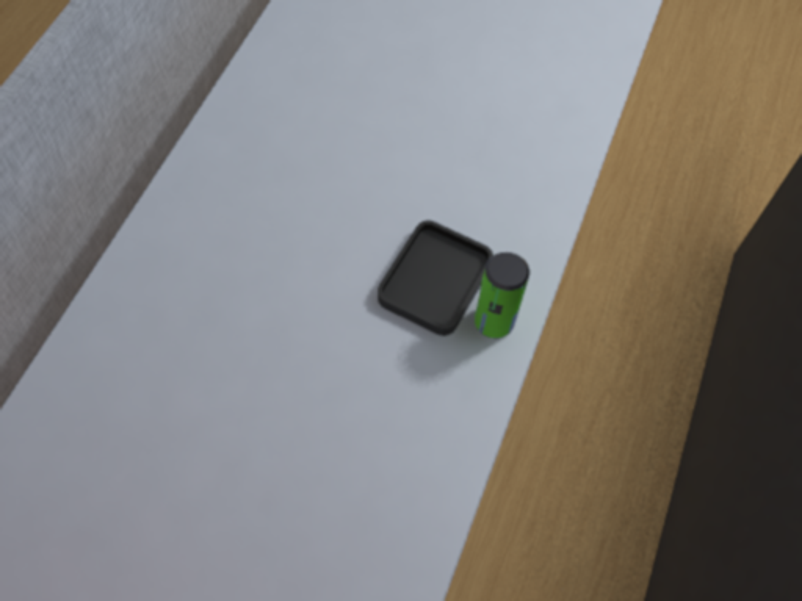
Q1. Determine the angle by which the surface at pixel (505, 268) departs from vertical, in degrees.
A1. about 90 degrees

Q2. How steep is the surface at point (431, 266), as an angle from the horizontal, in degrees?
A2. about 0 degrees

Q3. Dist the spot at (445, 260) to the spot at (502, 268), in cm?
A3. about 16 cm

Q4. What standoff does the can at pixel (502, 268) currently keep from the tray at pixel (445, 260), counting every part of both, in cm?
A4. about 1 cm

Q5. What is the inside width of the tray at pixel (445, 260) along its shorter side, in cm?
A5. about 10 cm

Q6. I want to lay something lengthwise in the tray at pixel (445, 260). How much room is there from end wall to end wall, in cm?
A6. about 13 cm

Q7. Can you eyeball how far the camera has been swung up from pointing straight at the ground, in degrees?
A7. about 29 degrees

